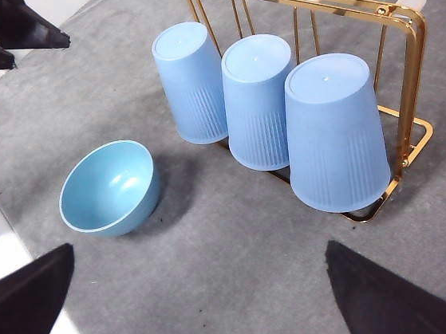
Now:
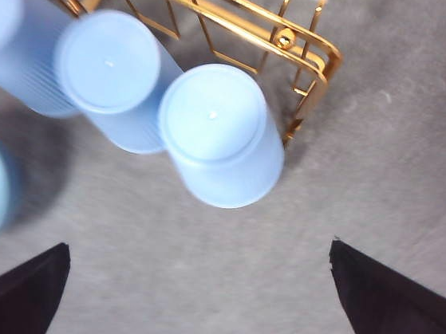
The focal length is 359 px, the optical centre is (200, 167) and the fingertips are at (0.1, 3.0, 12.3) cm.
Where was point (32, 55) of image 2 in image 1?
[204, 74]
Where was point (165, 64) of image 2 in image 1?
[292, 60]
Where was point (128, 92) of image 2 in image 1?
[264, 72]
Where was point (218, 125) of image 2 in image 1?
[329, 85]
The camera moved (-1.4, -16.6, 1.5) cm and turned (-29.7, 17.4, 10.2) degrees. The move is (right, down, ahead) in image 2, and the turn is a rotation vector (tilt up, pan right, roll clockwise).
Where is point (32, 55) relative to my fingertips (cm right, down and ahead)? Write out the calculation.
Same point in image 1: (204, 74)
Lens distortion: small
Corrected for the turn = (204, 74) rotated by (29.7, -17.4, -10.2) degrees = (24, -186)
Shift in y = -186 - 55 = -241 px
Pixels from centre = -186 - 167 = -353 px
Depth = (focal length × move down - pixels from centre × move ahead) / shift = (359 × (-16.6) - (-353) × 1.5) / (-241) = (-5959.4 - (-529.5)) / (-241) = -5429.9 / (-241) = 22.5 cm
Right of the camera = (x - centre x) × depth / focal length = (32 - 200) × 22.5 / 359 = -10.5 cm
Down from the camera = (y - centre y) × depth / focal length = (55 - 167) × 22.5 / 359 = -7.0 cm
From the fingertips = (right, down, depth) - fingertips = (-10.5, -7.0, 22.5) - (0.1, 3.0, 12.3) = (-10.6, -10.0, 10.2) cm
Between the fingers? no
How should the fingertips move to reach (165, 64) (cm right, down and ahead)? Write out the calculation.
Same point in image 1: (292, 60)
Lens distortion: small
Corrected for the turn = (292, 60) rotated by (29.7, -17.4, -10.2) degrees = (144, -212)
Shift in y = -212 - 64 = -276 px
Pixels from centre = -212 - 167 = -379 px
Depth = (focal length × move down - pixels from centre × move ahead) / shift = (359 × (-16.6) - (-379) × 1.5) / (-276) = (-5959.4 - (-568.5)) / (-276) = -5390.9 / (-276) = 19.5 cm
Right of the camera = (x - centre x) × depth / focal length = (165 - 200) × 19.5 / 359 = -1.9 cm
Down from the camera = (y - centre y) × depth / focal length = (64 - 167) × 19.5 / 359 = -5.6 cm
From the fingertips = (right, down, depth) - fingertips = (-1.9, -5.6, 19.5) - (0.1, 3.0, 12.3) = (-2.0, -8.6, 7.2) cm
Between the fingers? no
